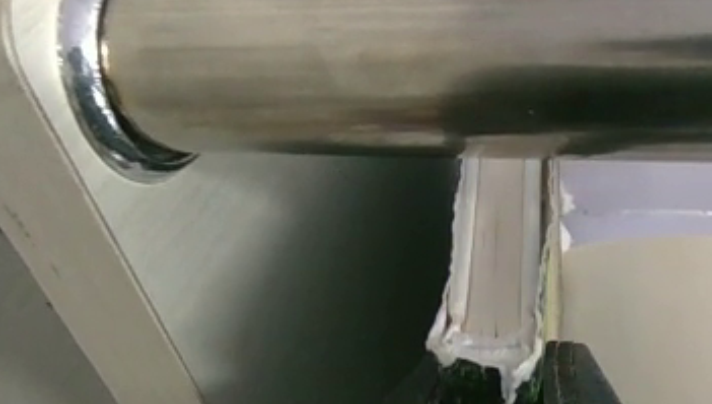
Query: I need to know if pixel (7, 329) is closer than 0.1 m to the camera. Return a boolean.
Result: False
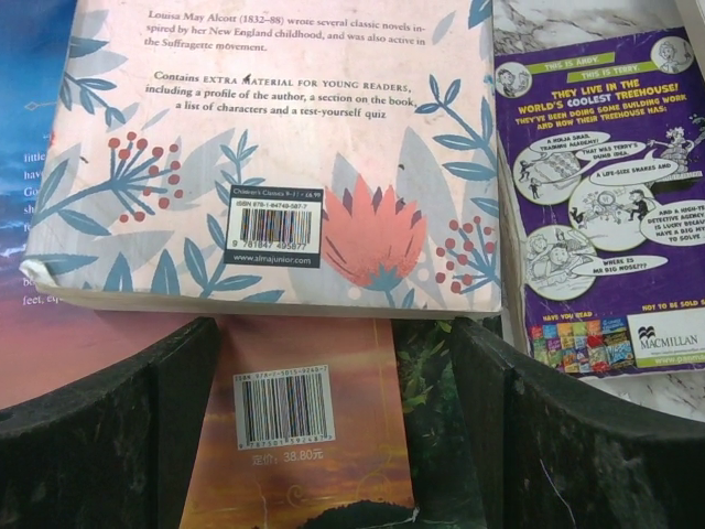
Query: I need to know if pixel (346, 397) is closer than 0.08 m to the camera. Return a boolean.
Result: False
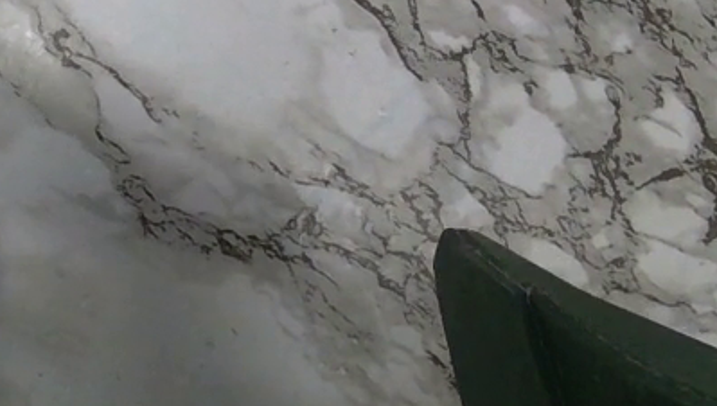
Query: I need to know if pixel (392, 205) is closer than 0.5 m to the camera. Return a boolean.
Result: True
